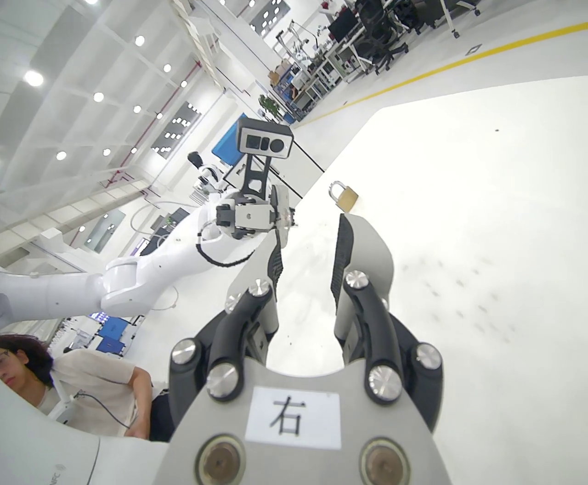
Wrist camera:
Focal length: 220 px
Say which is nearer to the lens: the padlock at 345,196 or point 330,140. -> The padlock at 345,196, by the look of it.
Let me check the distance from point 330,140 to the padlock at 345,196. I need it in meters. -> Around 3.33 m, point to point.
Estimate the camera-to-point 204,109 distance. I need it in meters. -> That's 5.59 m.
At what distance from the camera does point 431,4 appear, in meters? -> The depth is 2.46 m.
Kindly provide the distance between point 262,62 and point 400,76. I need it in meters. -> Straight line: 3.18 m.
